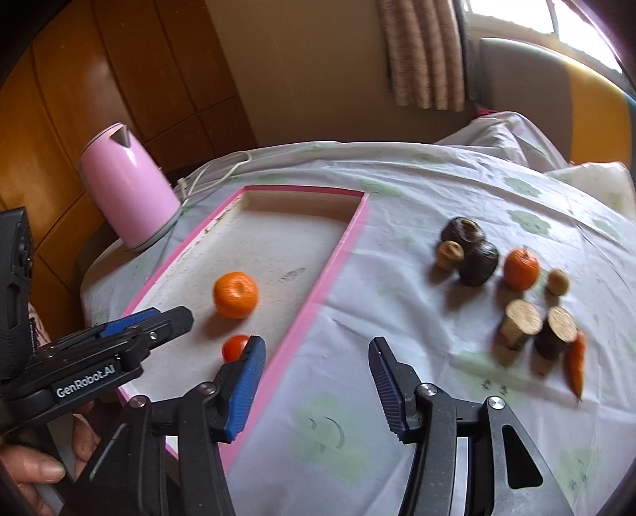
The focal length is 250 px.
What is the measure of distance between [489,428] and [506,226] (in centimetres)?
26.0

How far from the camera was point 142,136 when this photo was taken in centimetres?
85.2

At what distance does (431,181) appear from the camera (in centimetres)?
29.7

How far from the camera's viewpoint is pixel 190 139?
111.6 cm

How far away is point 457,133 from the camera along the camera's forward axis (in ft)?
1.758

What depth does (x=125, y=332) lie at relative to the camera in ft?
0.323

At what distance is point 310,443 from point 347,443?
2.4 cm

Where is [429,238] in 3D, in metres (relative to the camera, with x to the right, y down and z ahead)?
(0.118, -0.040, 0.232)

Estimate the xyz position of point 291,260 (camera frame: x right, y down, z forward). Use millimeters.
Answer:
(-25, -16, 246)

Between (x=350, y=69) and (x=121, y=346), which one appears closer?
(x=121, y=346)

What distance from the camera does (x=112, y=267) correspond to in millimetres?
377

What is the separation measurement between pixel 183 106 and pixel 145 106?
9.85 inches

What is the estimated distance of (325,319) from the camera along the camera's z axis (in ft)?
0.644

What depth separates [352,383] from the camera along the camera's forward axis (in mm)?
157

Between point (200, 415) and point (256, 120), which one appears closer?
point (200, 415)

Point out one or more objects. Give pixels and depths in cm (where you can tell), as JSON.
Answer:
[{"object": "pink-rimmed tray", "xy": [330, 274], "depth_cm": 20.0}, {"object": "carrot", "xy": [576, 365]}, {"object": "orange mandarin", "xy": [235, 295], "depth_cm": 18.9}, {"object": "small red tomato", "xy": [235, 347], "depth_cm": 16.4}]

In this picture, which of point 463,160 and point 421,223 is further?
point 463,160

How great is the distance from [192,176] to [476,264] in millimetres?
643
